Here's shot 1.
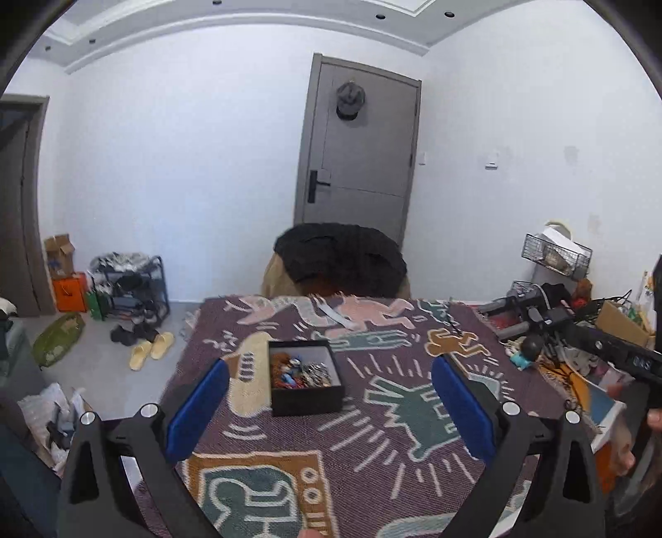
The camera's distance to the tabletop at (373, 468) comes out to 0.262 m.
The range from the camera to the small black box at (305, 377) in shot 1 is 0.381 m.
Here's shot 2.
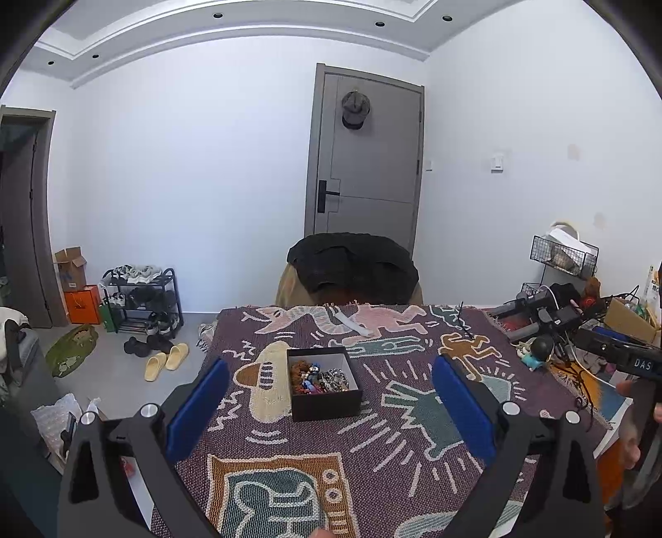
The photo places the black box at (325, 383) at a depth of 0.402 m.
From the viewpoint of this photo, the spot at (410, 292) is 0.892 m away.
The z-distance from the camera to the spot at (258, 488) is 0.223 m.
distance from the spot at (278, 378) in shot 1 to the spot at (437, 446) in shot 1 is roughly 0.257 m
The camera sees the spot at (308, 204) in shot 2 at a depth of 1.767 m.
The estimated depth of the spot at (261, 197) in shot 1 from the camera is 1.677 m.
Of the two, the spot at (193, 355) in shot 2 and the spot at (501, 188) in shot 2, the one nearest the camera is the spot at (501, 188) in shot 2.
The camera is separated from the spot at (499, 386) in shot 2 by 0.410 m.
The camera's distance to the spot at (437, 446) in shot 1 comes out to 0.292 m.
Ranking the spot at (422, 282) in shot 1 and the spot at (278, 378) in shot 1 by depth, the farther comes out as the spot at (422, 282) in shot 1.
